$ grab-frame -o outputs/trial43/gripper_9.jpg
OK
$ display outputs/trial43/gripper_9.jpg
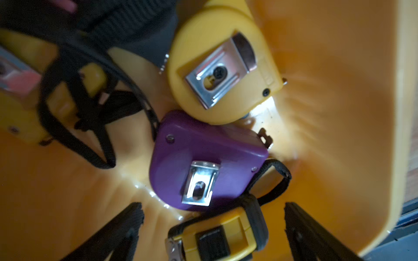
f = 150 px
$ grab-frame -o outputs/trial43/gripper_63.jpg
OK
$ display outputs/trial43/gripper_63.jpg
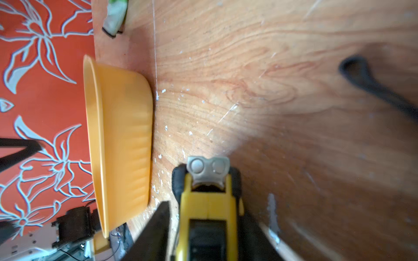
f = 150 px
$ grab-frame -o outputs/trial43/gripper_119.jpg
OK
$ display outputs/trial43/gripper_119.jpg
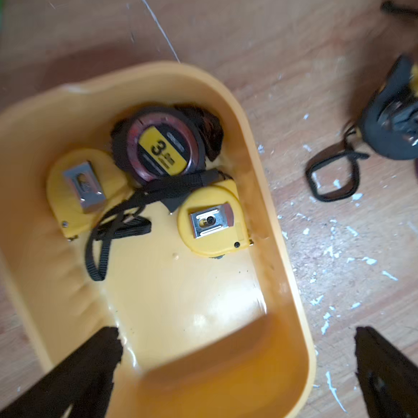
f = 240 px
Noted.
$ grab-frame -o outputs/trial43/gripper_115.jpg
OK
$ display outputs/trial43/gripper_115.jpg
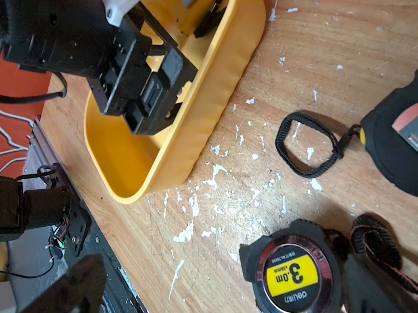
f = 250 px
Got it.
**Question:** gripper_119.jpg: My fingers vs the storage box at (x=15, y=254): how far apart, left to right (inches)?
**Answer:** Roughly 5.2 inches to the left.

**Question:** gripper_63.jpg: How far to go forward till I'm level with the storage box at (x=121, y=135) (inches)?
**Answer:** 3.5 inches or so.

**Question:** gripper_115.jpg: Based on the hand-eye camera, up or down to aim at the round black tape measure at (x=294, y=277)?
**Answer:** Down.

